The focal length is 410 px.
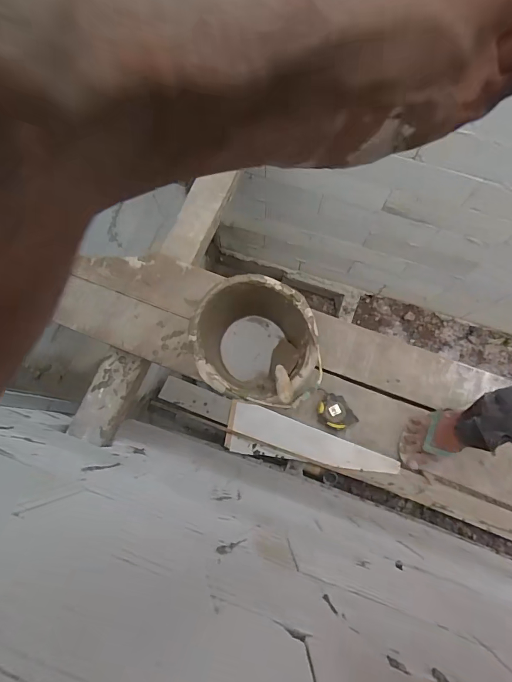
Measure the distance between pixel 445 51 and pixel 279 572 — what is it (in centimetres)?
58.6

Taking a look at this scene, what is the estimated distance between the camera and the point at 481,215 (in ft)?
6.422

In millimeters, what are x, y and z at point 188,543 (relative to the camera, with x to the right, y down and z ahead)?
(-90, 271, 549)

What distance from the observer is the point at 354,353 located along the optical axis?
3.745 ft

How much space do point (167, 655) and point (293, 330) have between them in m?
0.837

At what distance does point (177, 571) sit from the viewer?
43.3 centimetres

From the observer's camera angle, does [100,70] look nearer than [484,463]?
No

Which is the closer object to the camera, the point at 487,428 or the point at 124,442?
the point at 487,428

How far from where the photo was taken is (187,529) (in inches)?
24.24

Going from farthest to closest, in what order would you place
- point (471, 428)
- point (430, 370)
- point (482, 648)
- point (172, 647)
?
1. point (430, 370)
2. point (471, 428)
3. point (482, 648)
4. point (172, 647)

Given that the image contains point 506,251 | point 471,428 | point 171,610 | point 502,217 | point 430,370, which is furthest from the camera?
point 506,251

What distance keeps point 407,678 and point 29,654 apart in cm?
33.6

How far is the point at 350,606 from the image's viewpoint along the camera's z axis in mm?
524

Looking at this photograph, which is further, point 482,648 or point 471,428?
point 471,428

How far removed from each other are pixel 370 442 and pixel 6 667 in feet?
3.205

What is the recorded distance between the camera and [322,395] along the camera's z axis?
1083 millimetres

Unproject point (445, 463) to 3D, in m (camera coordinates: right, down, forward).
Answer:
(0.485, 0.313, 1.051)

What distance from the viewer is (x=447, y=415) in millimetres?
1078

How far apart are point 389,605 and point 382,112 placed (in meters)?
0.663

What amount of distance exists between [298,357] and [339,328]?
0.210m

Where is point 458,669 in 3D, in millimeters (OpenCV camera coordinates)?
(222, 360, 450)

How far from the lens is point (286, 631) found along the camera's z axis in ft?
1.284

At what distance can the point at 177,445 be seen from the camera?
2593mm
